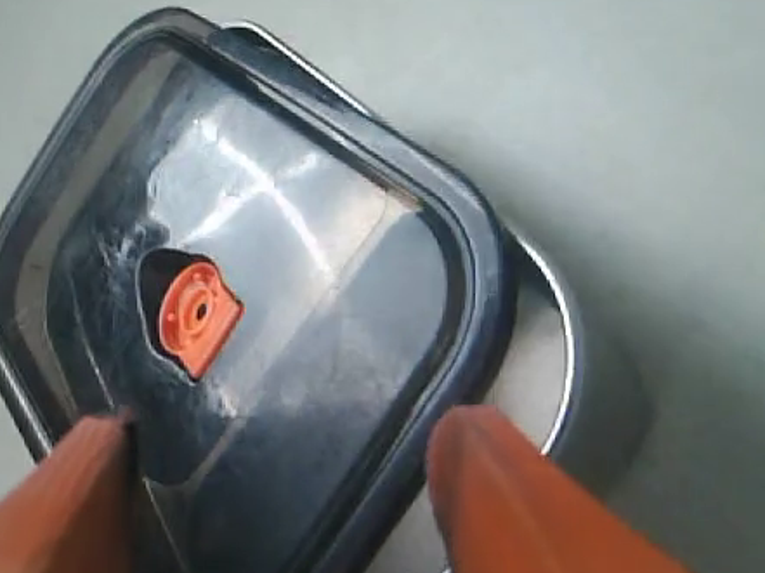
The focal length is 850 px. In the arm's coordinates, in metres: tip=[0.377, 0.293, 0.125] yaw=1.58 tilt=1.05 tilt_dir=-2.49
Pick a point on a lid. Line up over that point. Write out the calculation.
Lid: pixel (304, 261)
Spot straight below the gripper: (702, 539)
Offset right in the picture: about -0.069 m
Offset up in the picture: about 0.073 m
Picture right, in the arm's axes = (cos(yaw), sin(yaw)) = (cos(1.58), sin(1.58)) = (-0.009, 1.000)
Picture up, in the arm's axes = (-sin(yaw), cos(yaw)) = (-1.000, -0.009)
Move = offset right * picture right + offset up * picture up = -0.069 * (-0.009, 1.000) + 0.073 * (-1.000, -0.009) = (-0.072, -0.070) m
New position = tip + move = (0.377, 0.293) + (-0.072, -0.070) = (0.305, 0.223) m
Length of the move = sqrt((-0.072)^2 + (-0.070)^2) = 0.100 m
Lined up already (within 0.02 m)? 0.100 >= 0.02, so no
